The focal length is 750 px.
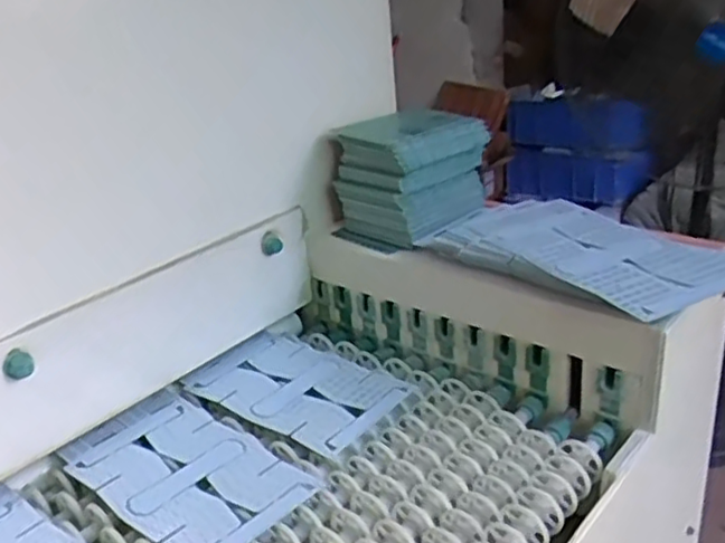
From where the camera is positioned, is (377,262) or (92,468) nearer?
(92,468)

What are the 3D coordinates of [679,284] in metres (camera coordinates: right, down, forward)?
(0.259, 0.010, 0.609)

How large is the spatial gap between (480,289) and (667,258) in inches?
6.90

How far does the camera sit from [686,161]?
2.115 metres

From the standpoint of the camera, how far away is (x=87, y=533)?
61.5 centimetres

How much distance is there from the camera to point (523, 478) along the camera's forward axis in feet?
2.051

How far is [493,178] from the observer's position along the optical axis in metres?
2.925

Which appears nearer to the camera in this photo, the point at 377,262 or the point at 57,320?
the point at 57,320

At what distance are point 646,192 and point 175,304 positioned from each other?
6.590 feet

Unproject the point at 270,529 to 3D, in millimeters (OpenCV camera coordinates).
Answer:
(-73, 203, 587)

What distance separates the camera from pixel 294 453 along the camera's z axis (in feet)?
2.201

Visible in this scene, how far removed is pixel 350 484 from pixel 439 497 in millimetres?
77

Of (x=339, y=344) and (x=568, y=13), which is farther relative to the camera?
(x=568, y=13)

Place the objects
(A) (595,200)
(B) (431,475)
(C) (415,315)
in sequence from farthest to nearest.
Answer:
(A) (595,200) → (C) (415,315) → (B) (431,475)

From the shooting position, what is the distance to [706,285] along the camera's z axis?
0.601m

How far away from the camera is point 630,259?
2.187 feet

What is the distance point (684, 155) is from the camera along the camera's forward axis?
2.094 meters

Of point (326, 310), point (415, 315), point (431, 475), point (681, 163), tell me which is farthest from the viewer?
point (681, 163)

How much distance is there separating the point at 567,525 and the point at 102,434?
1.416ft

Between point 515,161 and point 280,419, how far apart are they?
2.321 metres

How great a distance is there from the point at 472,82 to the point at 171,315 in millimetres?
2300

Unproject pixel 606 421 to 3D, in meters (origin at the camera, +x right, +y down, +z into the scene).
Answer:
(0.224, 0.138, 0.684)

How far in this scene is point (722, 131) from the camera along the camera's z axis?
1.870 m
